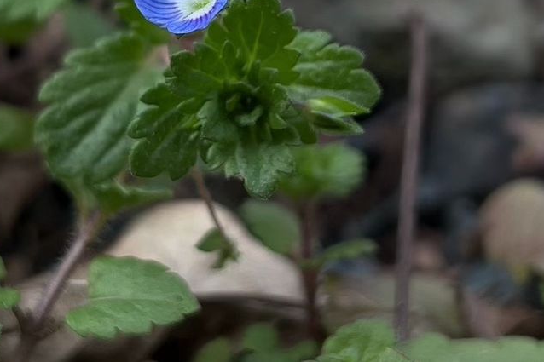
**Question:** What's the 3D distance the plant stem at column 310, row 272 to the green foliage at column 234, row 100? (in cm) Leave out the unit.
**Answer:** 2.7

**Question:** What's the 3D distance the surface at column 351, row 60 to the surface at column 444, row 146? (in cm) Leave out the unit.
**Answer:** 6.4

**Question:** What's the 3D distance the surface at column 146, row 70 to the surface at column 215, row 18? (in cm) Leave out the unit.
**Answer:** 1.7

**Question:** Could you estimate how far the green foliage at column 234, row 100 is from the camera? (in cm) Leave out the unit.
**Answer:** 12.3

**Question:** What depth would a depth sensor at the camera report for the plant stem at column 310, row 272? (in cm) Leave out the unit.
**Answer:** 14.1

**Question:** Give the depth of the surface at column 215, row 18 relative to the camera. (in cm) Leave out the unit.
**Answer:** 12.3

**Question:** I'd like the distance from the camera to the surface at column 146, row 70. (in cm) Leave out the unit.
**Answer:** 13.8

